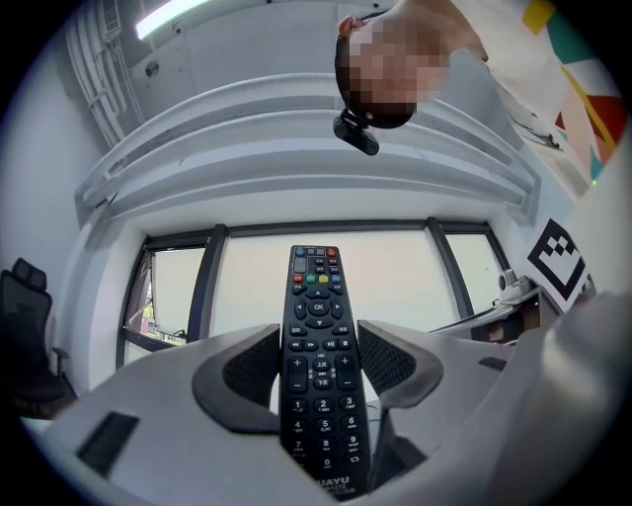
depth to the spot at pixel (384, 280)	89.9 cm
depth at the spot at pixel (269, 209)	89.8 cm
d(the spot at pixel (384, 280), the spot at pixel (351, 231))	41.4 cm
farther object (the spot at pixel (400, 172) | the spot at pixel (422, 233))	the spot at pixel (422, 233)
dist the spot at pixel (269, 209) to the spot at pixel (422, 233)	118.8 cm
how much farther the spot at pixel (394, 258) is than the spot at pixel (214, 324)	24.8 cm
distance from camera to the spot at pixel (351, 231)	107.1 cm
